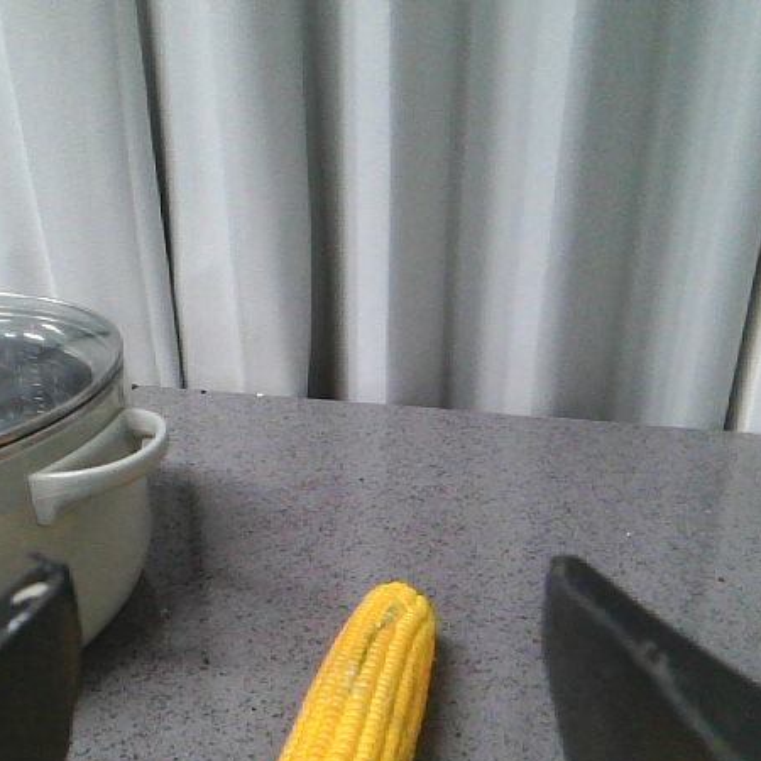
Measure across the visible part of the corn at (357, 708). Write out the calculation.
Real size ≈ 4.6 cm
Edge pixels: (311, 688), (417, 734)
Size in pixels = √((417 - 311)² + (734 - 688)²) = 116 px
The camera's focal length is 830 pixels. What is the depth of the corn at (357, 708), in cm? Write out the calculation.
Depth = focal length · real size / size in pixels = 830 · 4.6 / 116 = 32.9 cm
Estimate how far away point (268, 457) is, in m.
0.616
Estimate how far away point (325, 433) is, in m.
0.649
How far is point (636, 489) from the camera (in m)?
0.564
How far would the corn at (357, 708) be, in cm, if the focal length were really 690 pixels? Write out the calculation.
Depth = focal length · real size / size in pixels = 690 · 4.6 / 116 = 27.4 cm
